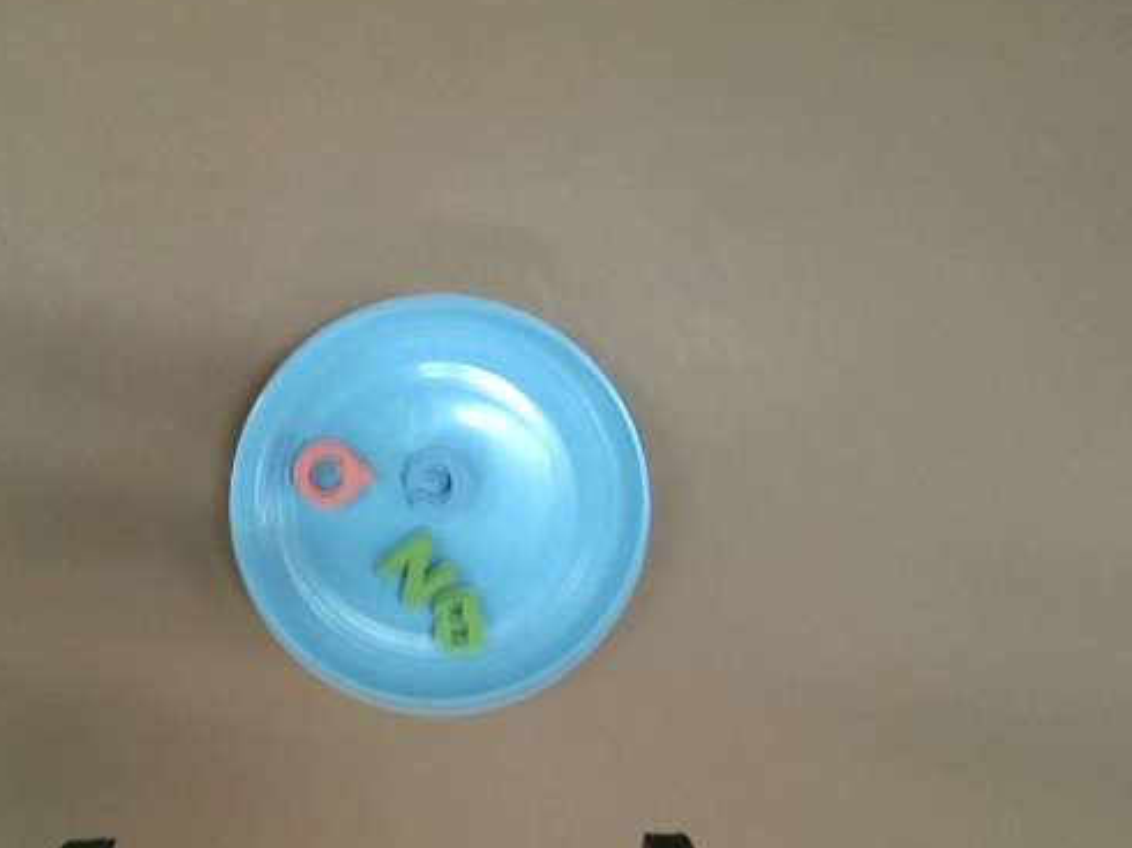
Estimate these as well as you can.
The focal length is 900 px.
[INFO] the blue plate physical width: 197 millimeters
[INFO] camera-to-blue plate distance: 438 millimeters
